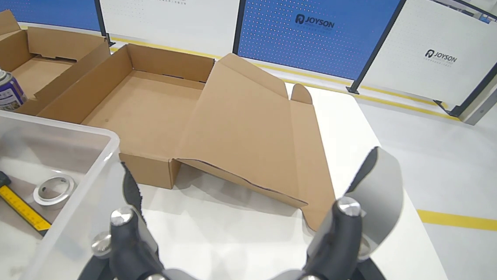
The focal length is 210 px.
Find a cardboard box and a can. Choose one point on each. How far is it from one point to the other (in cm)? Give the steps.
Cardboard box: at (236, 127), depth ≈ 36.0 cm
Can: at (8, 102), depth ≈ 29.5 cm
Gap across the image ≈ 35.2 cm
Depth gap = 36.0 - 29.5 = 6.5 cm
Distance = √(gap across the image² + depth gap²) = √(35.2² + 6.5²) = 35.8 cm
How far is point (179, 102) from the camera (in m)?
0.459
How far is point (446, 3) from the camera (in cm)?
183.6
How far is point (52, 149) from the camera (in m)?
0.271
